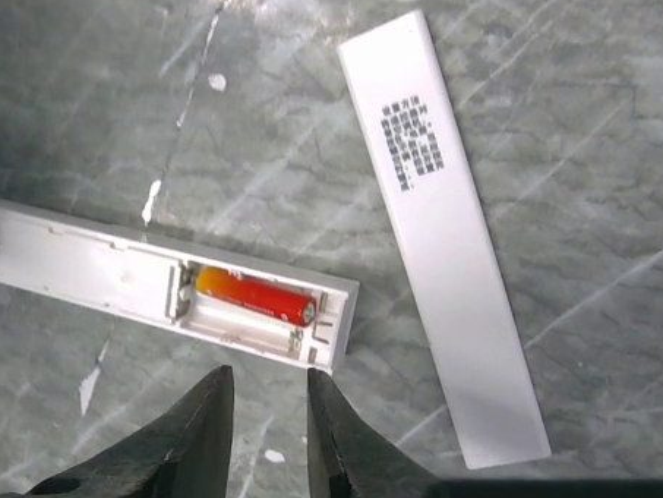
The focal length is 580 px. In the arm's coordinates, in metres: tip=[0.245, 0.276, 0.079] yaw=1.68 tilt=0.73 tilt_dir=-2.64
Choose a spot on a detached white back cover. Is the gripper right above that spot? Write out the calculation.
Detached white back cover: pixel (390, 63)
Spot straight below the gripper: (319, 338)
Error right in the picture: about 0.018 m
Error up in the picture: about 0.087 m
Picture right, in the arm's axes = (cos(yaw), sin(yaw)) = (cos(1.68), sin(1.68)) = (-0.109, 0.994)
Picture up, in the arm's axes = (-sin(yaw), cos(yaw)) = (-0.994, -0.109)
Move = error right * picture right + error up * picture up = 0.018 * (-0.109, 0.994) + 0.087 * (-0.994, -0.109) = (-0.088, 0.008) m
Goal = tip + move = (0.245, 0.276) + (-0.088, 0.008) = (0.157, 0.284) m
Distance to move = sqrt((-0.088)^2 + 0.008^2) = 0.088 m
Lined up (within 0.02 m)? 0.088 >= 0.02, so no
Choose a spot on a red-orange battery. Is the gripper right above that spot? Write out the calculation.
Red-orange battery: pixel (256, 295)
Spot straight below the gripper: (319, 338)
Error right in the picture: about -0.019 m
Error up in the picture: about 0.015 m
Picture right, in the arm's axes = (cos(yaw), sin(yaw)) = (cos(1.68), sin(1.68)) = (-0.109, 0.994)
Picture up, in the arm's axes = (-sin(yaw), cos(yaw)) = (-0.994, -0.109)
Move = error right * picture right + error up * picture up = -0.019 * (-0.109, 0.994) + 0.015 * (-0.994, -0.109) = (-0.013, -0.021) m
Goal = tip + move = (0.245, 0.276) + (-0.013, -0.021) = (0.232, 0.255) m
Distance to move = sqrt((-0.013)^2 + (-0.021)^2) = 0.025 m
Lined up (within 0.02 m)? 0.025 >= 0.02, so no
